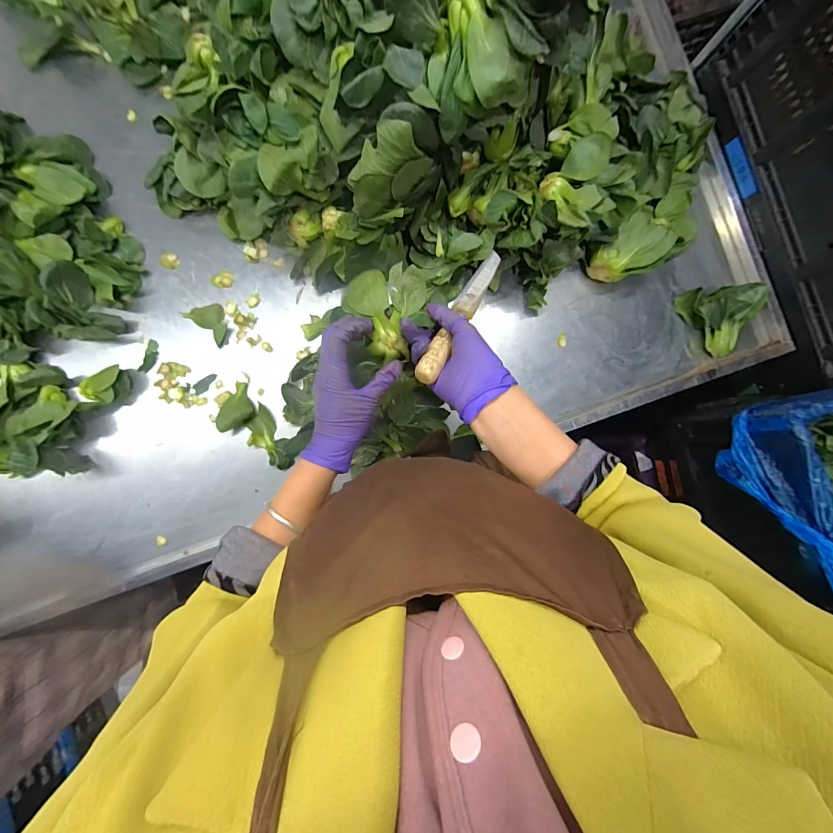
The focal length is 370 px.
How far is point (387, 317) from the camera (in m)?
0.395
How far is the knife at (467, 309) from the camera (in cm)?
43.2
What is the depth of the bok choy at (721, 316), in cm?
61.8
